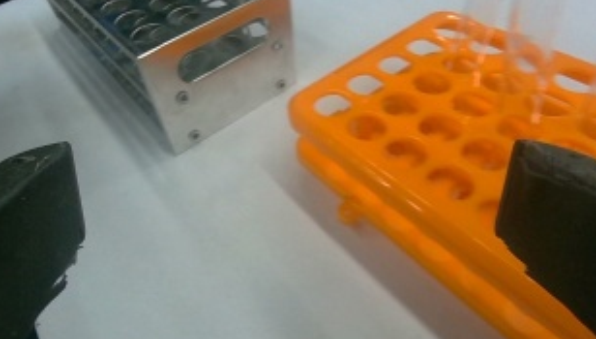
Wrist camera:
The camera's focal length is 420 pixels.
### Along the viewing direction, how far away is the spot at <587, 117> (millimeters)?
Approx. 190 mm.

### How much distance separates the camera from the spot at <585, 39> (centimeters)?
Approx. 30.4 cm.

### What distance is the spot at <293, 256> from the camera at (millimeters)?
Approx. 209 mm.

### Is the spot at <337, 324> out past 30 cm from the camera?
No.

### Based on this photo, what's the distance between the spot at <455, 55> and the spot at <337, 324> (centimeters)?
Approx. 14.8 cm.

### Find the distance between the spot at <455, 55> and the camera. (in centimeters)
Approx. 22.5 cm.

